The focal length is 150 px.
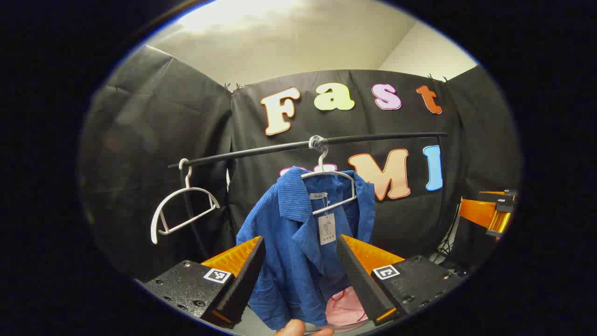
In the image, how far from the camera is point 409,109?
67.4cm

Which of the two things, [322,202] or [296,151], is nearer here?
[322,202]

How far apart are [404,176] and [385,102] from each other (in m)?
0.493

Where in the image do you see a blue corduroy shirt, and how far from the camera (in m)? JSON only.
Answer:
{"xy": [298, 242], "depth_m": 0.199}

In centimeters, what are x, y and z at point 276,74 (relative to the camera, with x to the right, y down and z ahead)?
(-16.0, -77.3, 84.4)

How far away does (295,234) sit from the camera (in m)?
0.205

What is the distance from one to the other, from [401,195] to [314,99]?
0.770m

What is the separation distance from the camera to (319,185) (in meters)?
0.309

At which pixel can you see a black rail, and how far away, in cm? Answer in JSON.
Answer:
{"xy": [280, 148], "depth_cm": 31.3}

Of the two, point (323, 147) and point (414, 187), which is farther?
point (414, 187)

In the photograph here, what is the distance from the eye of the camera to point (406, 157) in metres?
0.678

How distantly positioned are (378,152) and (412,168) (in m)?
0.262

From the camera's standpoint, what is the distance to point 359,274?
6.7cm

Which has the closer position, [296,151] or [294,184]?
[294,184]

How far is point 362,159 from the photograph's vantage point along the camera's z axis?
2.240 ft

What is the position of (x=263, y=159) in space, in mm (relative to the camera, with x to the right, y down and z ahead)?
(-203, -72, 820)

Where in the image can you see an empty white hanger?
(182,210)

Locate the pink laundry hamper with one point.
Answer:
(345, 310)

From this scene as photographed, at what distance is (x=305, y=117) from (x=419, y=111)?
77.0cm

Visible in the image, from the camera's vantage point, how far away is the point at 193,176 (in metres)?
0.572

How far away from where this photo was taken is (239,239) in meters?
0.184
